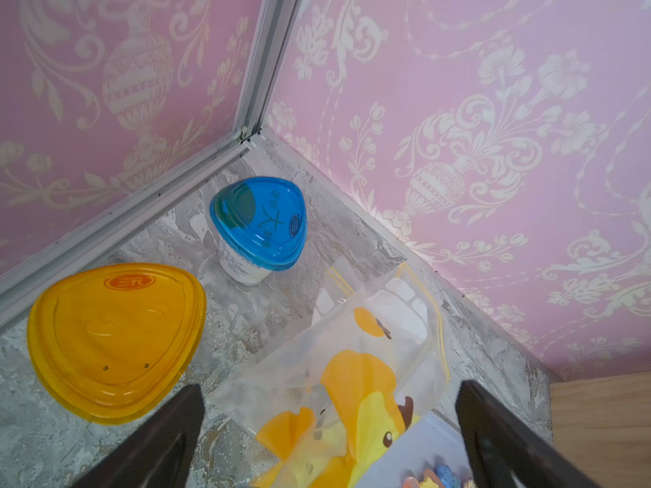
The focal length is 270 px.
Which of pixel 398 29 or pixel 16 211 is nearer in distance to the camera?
pixel 16 211

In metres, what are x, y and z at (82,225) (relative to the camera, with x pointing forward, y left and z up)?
(0.319, 0.278, 0.021)

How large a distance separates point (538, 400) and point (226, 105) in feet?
2.353

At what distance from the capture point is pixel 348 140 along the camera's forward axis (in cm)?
46.1

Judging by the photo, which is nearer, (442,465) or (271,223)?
(271,223)

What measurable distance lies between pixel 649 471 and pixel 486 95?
1.642ft

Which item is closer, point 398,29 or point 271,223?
point 271,223

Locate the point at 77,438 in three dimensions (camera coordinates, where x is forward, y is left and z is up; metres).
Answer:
(0.224, 0.197, -0.145)

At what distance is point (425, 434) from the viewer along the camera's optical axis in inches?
13.95

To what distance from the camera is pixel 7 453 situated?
206 millimetres

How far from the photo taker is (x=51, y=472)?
0.211 m

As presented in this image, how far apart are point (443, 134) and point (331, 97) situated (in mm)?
180

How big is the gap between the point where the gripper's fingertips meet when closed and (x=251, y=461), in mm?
235

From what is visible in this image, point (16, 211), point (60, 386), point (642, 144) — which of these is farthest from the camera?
point (642, 144)

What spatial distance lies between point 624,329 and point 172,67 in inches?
29.20

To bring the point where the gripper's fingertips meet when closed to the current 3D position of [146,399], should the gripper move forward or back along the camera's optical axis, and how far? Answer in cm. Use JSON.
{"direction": "forward", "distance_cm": 7.7}

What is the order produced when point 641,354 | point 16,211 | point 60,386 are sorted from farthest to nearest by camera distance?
point 641,354 → point 16,211 → point 60,386

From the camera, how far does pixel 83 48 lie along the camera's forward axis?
21.2cm

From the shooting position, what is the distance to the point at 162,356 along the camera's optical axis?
0.180m

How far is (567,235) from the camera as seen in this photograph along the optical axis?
395 millimetres

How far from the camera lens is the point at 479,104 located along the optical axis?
0.348 m

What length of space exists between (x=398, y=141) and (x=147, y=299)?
1.250 ft

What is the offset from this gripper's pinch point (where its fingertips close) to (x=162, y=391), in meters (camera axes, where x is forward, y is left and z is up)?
(0.084, 0.107, -0.040)

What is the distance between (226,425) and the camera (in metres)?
0.270

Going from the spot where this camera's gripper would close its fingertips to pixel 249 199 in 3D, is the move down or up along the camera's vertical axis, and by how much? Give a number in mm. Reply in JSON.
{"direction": "up", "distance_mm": 91}

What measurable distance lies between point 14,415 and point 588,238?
2.132ft

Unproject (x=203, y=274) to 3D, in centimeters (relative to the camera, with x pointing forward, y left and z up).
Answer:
(32.4, 14.2, -3.3)
